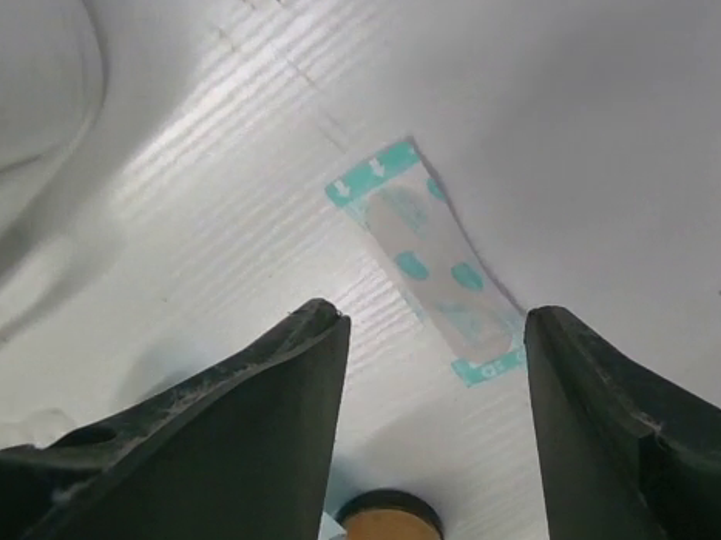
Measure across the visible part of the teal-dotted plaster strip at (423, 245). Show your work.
Real size ≈ 9.4 cm
Edge pixels: (364, 160), (510, 368)
Apparent size = sqrt((510 - 364)^2 + (368 - 160)^2) = 254 px
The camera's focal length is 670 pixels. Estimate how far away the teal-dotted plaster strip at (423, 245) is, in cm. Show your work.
Depth = focal length * real size / apparent size = 670 * 9.4 / 254 = 24.8 cm
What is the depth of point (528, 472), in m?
0.263
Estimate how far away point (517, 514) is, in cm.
27.0
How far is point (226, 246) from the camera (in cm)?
23.0
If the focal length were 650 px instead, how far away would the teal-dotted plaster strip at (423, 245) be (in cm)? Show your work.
Depth = focal length * real size / apparent size = 650 * 9.4 / 254 = 24.1 cm
